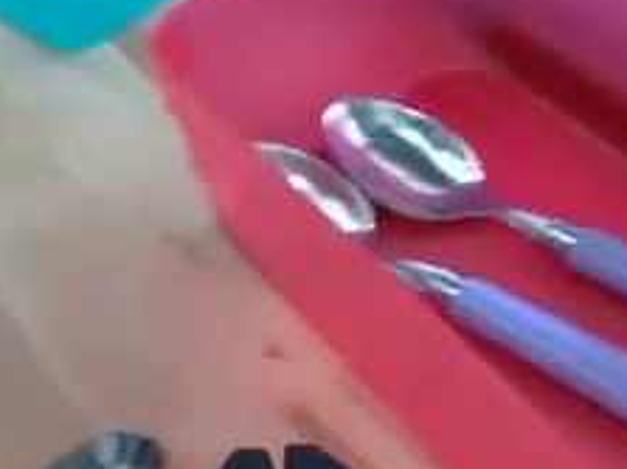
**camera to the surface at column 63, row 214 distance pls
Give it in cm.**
About 29.4 centimetres from the camera.

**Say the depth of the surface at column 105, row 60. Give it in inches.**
Close to 13.5 inches.

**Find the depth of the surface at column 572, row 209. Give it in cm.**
Approximately 28.3 centimetres.

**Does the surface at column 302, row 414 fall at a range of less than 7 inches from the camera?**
No

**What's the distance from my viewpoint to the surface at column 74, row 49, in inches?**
The camera is 13.6 inches from the surface at column 74, row 49.

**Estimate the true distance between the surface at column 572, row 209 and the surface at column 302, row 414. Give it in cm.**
Somewhere around 10.3 centimetres.

